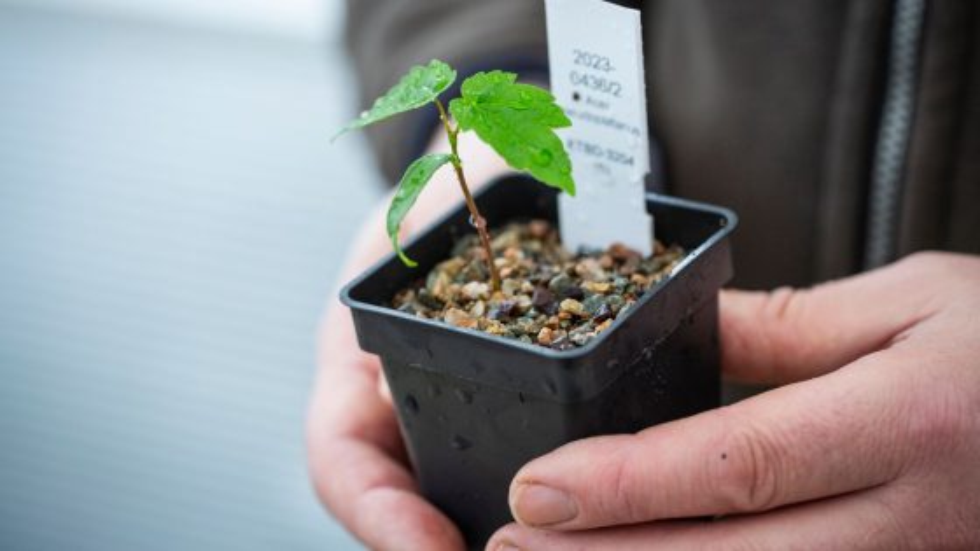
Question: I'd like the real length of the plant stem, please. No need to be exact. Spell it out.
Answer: Two inches

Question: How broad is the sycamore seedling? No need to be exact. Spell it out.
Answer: Two inches

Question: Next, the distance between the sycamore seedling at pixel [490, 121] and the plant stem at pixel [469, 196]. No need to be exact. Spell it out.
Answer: One inch

